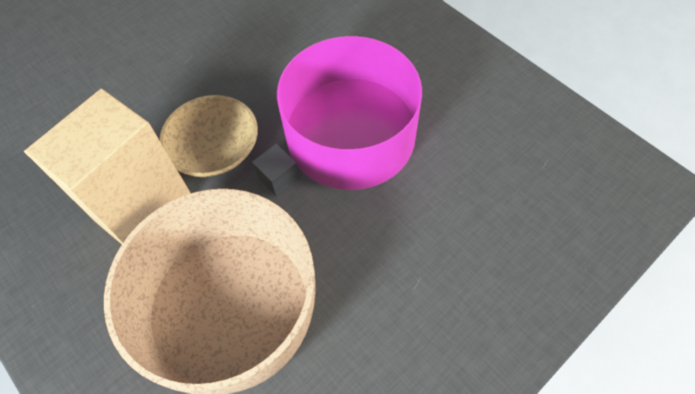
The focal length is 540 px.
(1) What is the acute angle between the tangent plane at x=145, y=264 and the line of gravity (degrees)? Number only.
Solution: 7
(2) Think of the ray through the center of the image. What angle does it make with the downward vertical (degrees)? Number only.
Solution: 28
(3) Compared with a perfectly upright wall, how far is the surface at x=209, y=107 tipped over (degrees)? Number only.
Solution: 41
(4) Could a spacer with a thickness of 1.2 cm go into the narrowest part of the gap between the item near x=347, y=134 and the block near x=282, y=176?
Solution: no
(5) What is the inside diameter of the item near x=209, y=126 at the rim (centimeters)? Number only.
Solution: 8.1
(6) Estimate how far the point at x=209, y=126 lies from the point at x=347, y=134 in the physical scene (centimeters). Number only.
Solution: 13.2
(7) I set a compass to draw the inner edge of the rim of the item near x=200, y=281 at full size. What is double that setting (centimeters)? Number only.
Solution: 13.8
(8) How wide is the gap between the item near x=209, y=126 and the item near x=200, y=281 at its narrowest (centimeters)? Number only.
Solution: 4.0
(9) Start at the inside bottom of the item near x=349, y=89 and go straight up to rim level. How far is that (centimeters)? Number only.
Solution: 5.5
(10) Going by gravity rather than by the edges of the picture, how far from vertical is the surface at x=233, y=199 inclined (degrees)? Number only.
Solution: 2
